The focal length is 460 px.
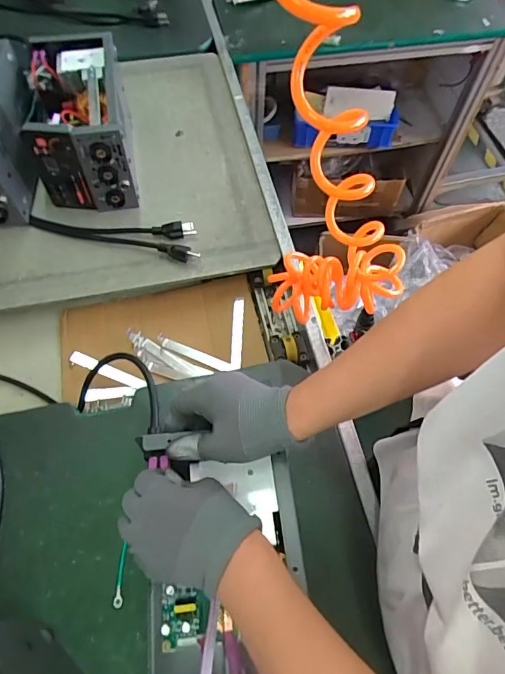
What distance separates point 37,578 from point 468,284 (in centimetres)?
53.5

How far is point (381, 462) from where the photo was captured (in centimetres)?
50.0

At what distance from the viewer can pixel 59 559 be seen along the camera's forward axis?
0.52 m

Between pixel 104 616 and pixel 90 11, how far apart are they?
3.932 feet

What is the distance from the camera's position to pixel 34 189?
75.1 centimetres

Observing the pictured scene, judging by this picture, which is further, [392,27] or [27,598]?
[392,27]

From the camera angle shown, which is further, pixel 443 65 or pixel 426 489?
pixel 443 65

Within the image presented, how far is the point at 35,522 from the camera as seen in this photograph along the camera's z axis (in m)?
0.54

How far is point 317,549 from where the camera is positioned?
508 mm

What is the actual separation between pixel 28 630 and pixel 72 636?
63 millimetres

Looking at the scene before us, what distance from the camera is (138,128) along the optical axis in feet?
2.83

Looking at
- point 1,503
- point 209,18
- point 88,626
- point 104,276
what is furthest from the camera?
point 209,18

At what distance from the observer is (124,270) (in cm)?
72.4

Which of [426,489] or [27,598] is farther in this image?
[27,598]

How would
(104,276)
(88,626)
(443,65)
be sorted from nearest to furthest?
(88,626) → (104,276) → (443,65)

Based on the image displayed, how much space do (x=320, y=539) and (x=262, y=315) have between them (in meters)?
0.36

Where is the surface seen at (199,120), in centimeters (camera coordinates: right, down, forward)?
(-10.3, -42.4, 89.7)

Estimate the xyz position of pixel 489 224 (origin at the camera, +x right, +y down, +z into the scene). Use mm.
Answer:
(790, -374, 1528)

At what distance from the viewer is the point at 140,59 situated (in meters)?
1.01

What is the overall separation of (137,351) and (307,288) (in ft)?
1.07

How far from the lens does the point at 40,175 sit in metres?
0.73

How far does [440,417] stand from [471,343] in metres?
0.07

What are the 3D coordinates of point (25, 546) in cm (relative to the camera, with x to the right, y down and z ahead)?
(-26.2, 24.2, 53.0)
